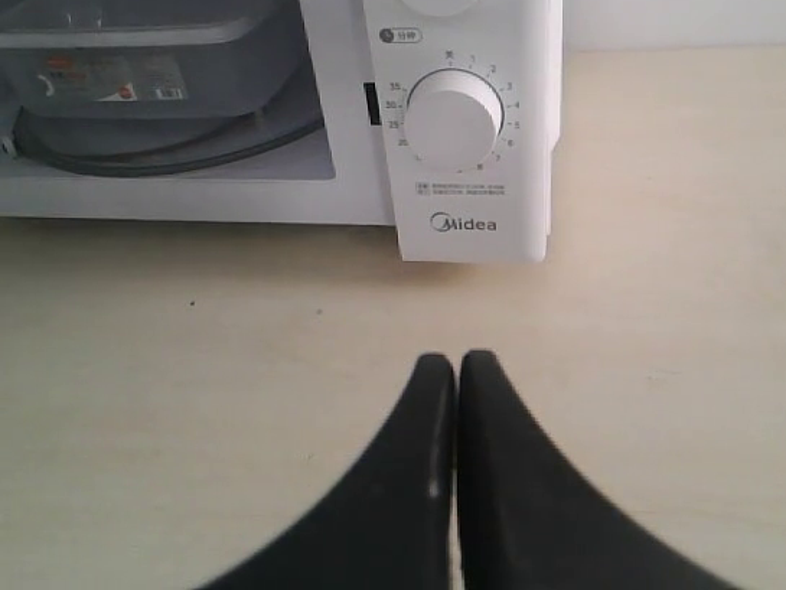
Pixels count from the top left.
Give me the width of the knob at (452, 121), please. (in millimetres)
42 millimetres
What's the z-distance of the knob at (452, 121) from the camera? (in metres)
0.320 metres
